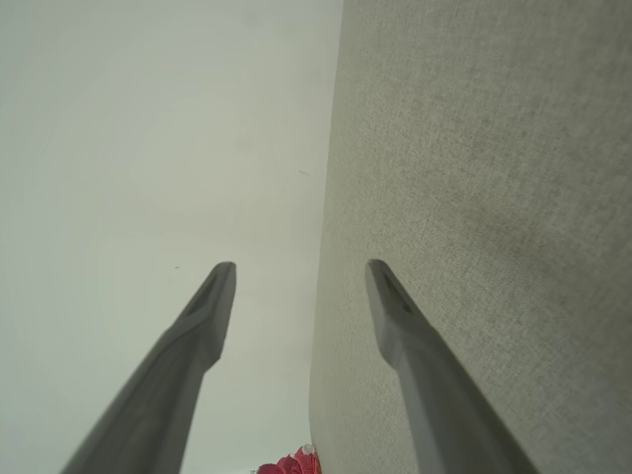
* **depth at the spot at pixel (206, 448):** 101.6 centimetres
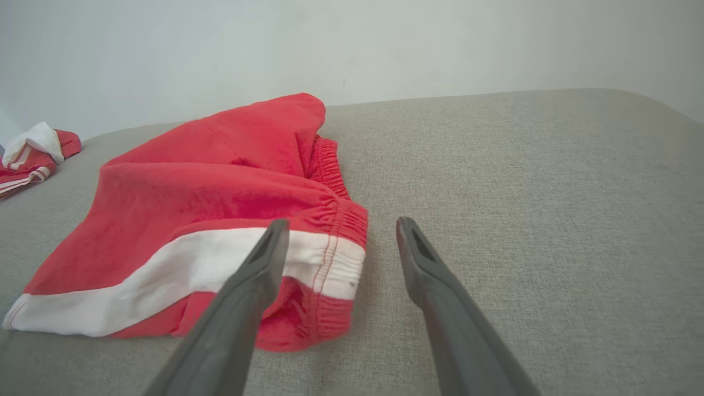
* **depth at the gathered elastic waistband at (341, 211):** 14.0 centimetres
